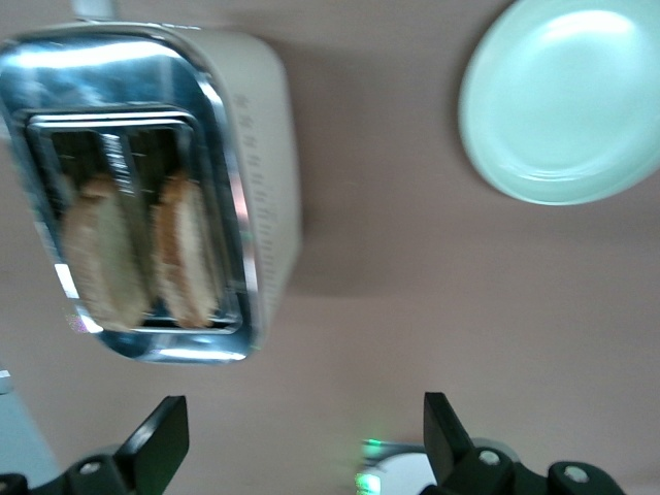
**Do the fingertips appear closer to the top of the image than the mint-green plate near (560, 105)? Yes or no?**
no

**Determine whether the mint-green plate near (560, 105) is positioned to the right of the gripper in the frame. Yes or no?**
yes

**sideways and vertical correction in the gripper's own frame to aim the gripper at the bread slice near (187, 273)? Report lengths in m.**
left by 0.080 meters; up by 0.042 meters

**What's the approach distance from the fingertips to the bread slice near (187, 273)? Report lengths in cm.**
about 8.5 centimeters

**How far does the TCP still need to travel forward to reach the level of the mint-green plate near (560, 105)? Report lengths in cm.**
about 22.3 centimeters

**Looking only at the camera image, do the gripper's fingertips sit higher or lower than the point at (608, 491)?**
higher

